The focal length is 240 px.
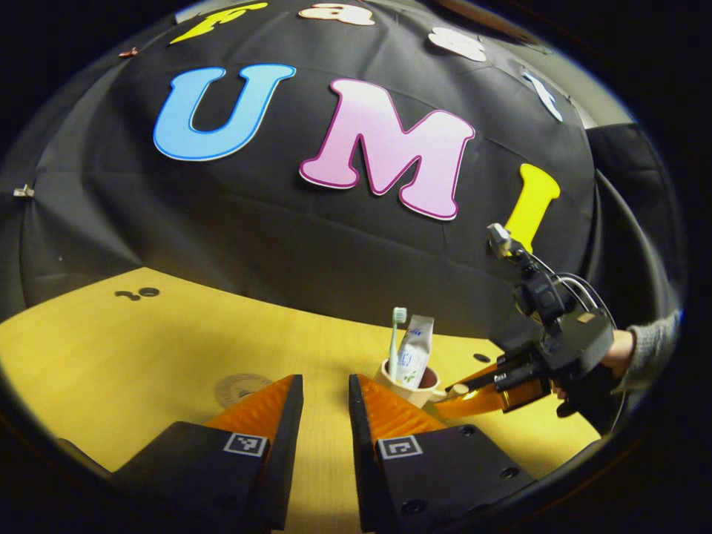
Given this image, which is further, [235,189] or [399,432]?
[235,189]

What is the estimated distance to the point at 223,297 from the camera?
1.673ft

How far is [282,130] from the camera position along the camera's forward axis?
0.401 meters

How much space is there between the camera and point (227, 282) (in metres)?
0.529

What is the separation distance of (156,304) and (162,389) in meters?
0.263

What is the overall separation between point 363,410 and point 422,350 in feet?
0.624

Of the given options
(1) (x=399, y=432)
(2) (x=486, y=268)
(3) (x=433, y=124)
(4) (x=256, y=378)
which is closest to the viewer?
(1) (x=399, y=432)

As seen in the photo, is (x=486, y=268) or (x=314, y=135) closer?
(x=314, y=135)

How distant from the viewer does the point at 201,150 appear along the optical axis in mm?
375

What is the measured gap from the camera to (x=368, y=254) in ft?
1.723

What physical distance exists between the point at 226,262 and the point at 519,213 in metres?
0.763

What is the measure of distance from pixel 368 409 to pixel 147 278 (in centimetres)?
63.4

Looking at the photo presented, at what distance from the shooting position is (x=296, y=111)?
15.35 inches

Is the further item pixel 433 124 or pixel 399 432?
pixel 433 124

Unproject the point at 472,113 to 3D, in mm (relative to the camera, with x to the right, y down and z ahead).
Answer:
(312, -444, 434)

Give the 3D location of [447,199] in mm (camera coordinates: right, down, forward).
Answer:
(211, -173, 495)

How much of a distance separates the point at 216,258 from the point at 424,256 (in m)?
0.493

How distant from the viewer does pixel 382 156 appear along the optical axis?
1.468 feet

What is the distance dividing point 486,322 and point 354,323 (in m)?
0.414

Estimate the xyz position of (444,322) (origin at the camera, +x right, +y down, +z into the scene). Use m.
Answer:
(0.251, 0.174, 0.617)

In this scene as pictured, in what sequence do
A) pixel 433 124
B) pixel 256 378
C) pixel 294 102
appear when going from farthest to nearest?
pixel 433 124, pixel 294 102, pixel 256 378

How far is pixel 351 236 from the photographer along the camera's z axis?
1.655 feet

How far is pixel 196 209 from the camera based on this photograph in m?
0.438
